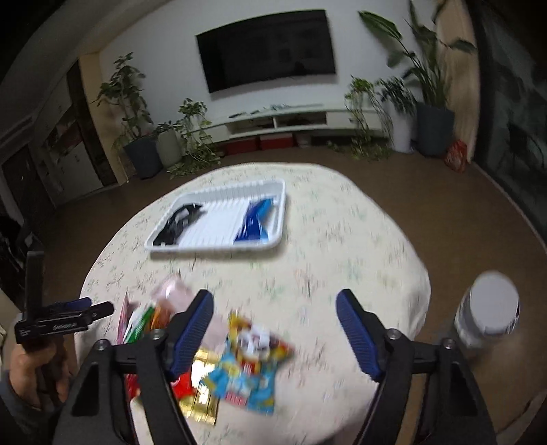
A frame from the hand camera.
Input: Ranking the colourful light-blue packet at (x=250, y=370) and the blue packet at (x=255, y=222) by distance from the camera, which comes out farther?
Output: The blue packet.
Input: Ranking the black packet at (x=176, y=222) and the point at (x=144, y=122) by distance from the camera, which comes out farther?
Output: The point at (x=144, y=122).
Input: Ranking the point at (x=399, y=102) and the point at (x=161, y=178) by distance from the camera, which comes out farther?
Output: The point at (x=161, y=178).
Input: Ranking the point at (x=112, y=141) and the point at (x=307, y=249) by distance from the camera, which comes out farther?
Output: The point at (x=112, y=141).
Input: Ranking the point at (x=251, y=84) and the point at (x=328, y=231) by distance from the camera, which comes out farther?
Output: The point at (x=251, y=84).
